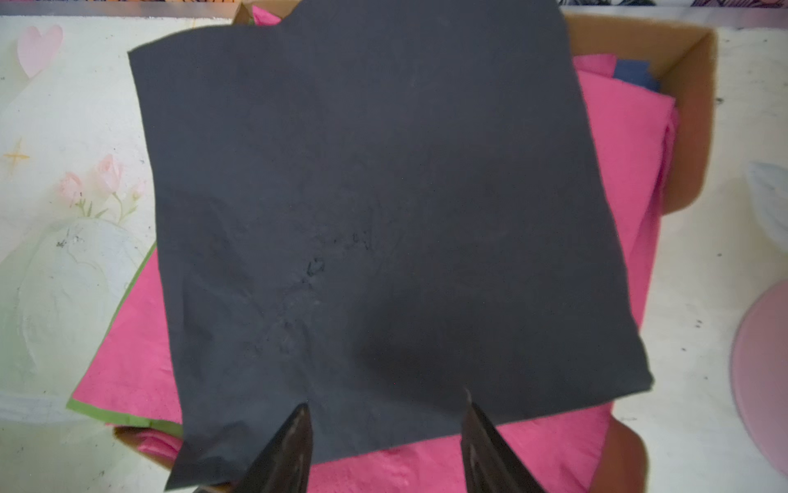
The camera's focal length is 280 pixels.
Move the end effector until it points at the brown cardboard carrier — how far in each direction, sideways and vertical? In millimeters, please. No need to be exact.
right 117 mm and up 109 mm
What forward advance puts the fingertips level with the brown cardboard carrier? In millimeters, please. No need to be exact.
73 mm
